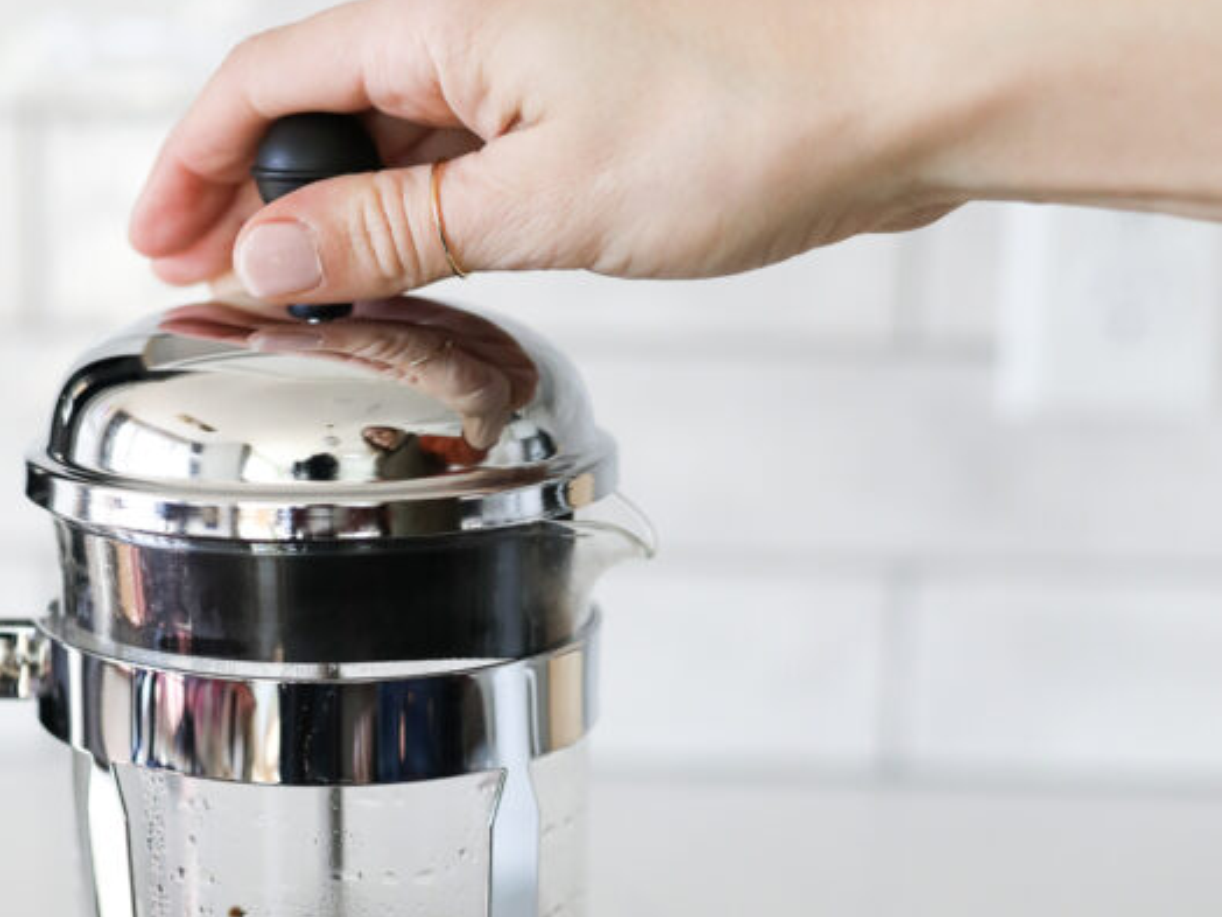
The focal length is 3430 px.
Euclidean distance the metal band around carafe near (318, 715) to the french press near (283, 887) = 4.2 cm
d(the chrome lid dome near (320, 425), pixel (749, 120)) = 10.7 cm
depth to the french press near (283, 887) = 63.6 cm
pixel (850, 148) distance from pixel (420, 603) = 12.2 cm
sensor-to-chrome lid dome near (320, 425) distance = 59.7 cm
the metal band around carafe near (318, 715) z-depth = 61.0 cm
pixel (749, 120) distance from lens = 63.8 cm
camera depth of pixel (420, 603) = 60.8 cm
